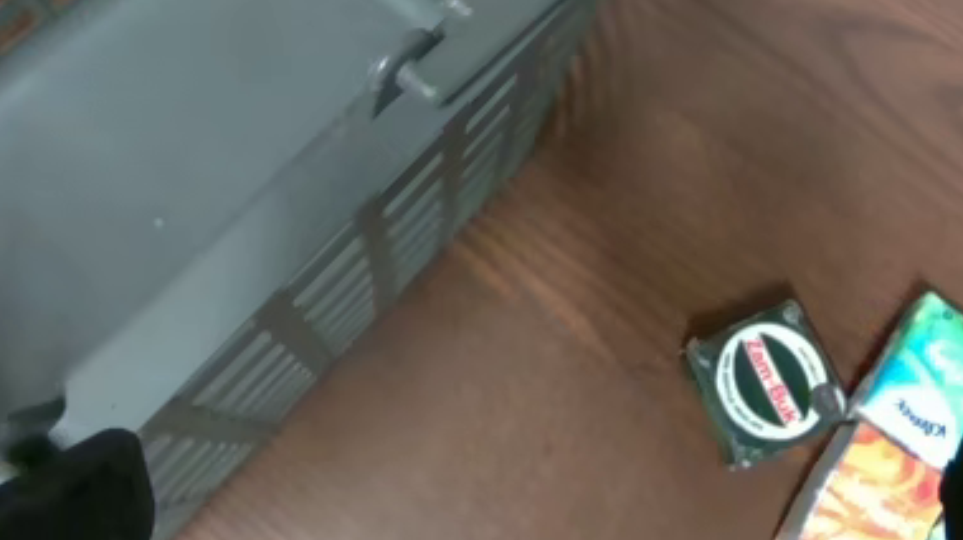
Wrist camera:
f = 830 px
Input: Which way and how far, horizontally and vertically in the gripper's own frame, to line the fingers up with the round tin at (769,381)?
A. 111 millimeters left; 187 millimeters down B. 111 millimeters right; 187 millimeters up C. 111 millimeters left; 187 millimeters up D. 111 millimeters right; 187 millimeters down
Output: D
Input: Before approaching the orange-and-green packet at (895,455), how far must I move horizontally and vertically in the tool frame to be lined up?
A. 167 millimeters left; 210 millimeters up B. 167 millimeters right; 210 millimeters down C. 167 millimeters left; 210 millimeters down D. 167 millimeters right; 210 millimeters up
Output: B
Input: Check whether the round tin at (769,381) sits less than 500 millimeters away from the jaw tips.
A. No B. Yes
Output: B
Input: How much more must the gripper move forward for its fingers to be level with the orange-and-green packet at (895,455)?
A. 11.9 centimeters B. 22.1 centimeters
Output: B
